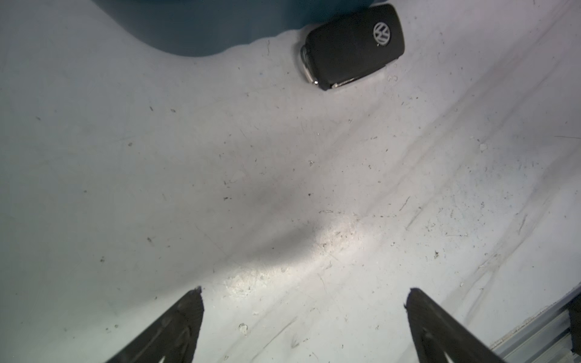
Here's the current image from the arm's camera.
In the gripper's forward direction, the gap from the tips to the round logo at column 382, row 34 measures 8.3cm.
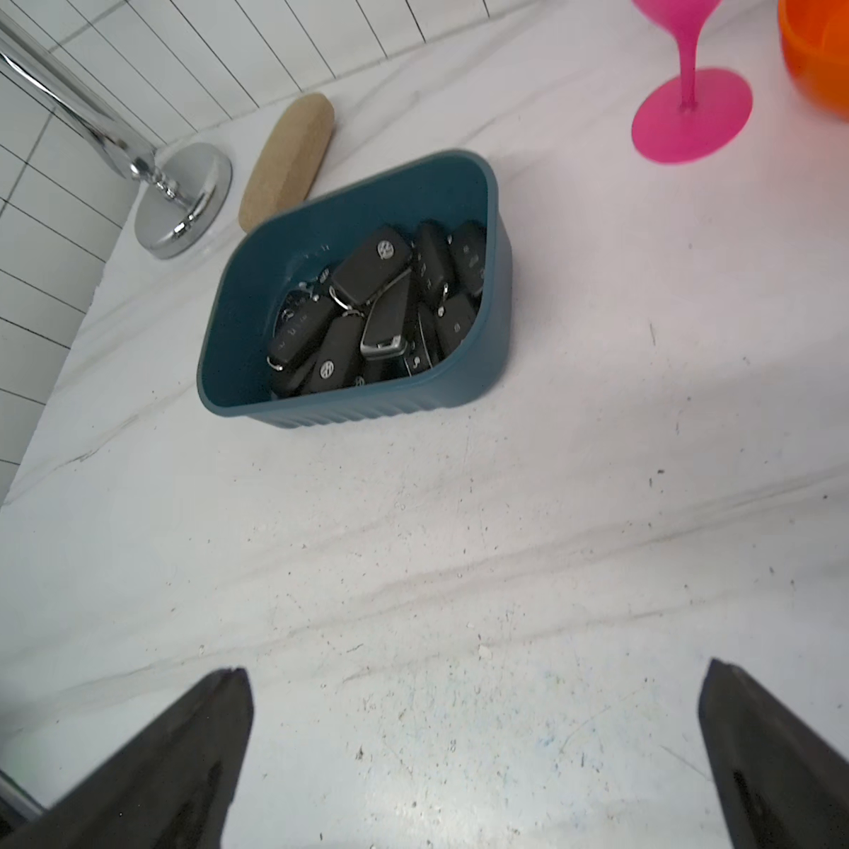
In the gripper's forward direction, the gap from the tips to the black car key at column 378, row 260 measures 31.6cm.
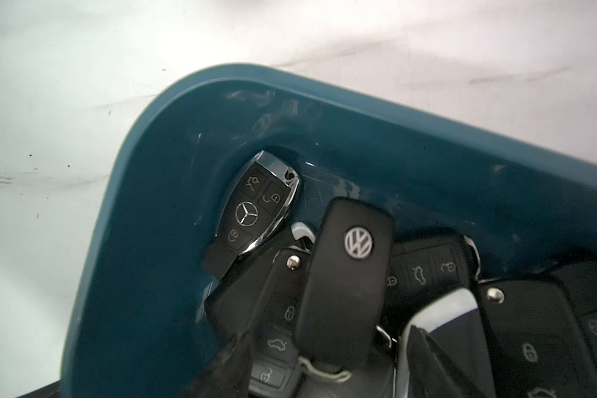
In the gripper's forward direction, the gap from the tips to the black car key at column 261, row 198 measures 5.3cm.
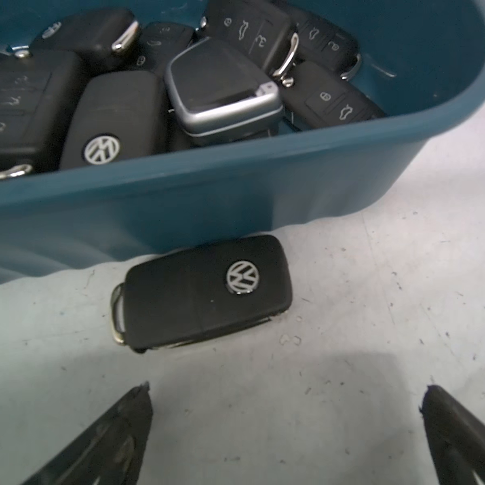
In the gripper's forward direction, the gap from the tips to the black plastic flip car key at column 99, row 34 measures 9.0cm.
